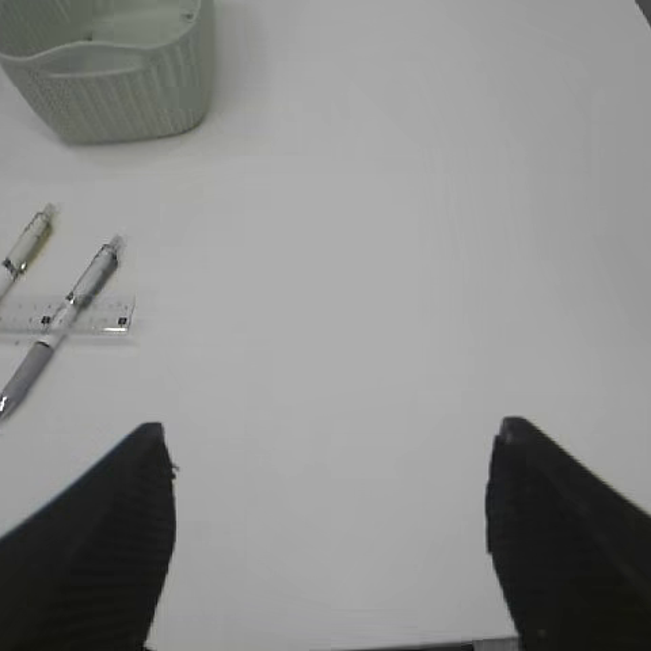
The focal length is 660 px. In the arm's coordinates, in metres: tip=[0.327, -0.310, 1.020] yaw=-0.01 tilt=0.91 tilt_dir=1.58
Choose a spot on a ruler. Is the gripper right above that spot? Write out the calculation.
Ruler: pixel (21, 319)
Where the gripper would land: (337, 577)
Offset right in the image ≈ -0.201 m
Offset up in the image ≈ 0.161 m
Image right, in the arm's axes = (cos(yaw), sin(yaw)) = (cos(-0.01), sin(-0.01)) = (1.000, -0.010)
Image up, in the arm's axes = (-sin(yaw), cos(yaw)) = (0.010, 1.000)
Move = offset right * image right + offset up * image up = -0.201 * (1.000, -0.010) + 0.161 * (0.010, 1.000) = (-0.199, 0.163) m
New position = tip + move = (0.327, -0.310) + (-0.199, 0.163) = (0.128, -0.147) m
Distance to move = sqrt((-0.199)^2 + 0.163^2) = 0.257 m
Lined up (within 0.02 m)? 0.257 >= 0.02, so no
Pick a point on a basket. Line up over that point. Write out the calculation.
Basket: pixel (107, 61)
Where the gripper would land: (337, 577)
Offset right in the image ≈ -0.152 m
Offset up in the image ≈ 0.334 m
Image right, in the arm's axes = (cos(yaw), sin(yaw)) = (cos(-0.01), sin(-0.01)) = (1.000, -0.010)
Image up, in the arm's axes = (-sin(yaw), cos(yaw)) = (0.010, 1.000)
Move = offset right * image right + offset up * image up = -0.152 * (1.000, -0.010) + 0.334 * (0.010, 1.000) = (-0.149, 0.336) m
New position = tip + move = (0.327, -0.310) + (-0.149, 0.336) = (0.178, 0.026) m
Distance to move = sqrt((-0.149)^2 + 0.336^2) = 0.368 m
Lined up before moving (within 0.02 m)? 0.368 >= 0.02, so no
